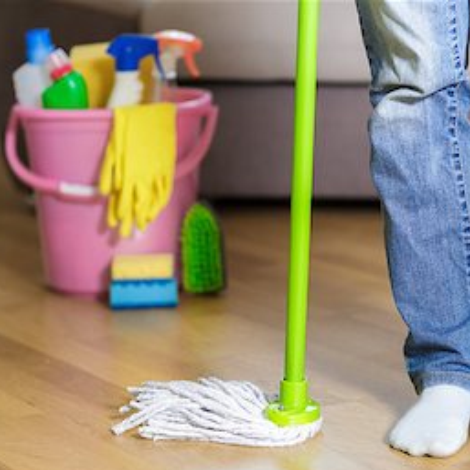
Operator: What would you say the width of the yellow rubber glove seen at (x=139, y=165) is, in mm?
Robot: 107 mm
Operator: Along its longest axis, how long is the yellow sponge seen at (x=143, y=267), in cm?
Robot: 9.4 cm
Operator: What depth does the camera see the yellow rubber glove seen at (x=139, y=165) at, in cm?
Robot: 334.7 cm
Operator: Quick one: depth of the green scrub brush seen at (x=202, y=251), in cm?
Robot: 341.5 cm
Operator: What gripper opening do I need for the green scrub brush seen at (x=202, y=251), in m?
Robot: 0.062 m
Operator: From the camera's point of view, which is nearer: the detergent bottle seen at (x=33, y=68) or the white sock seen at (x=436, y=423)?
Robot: The white sock
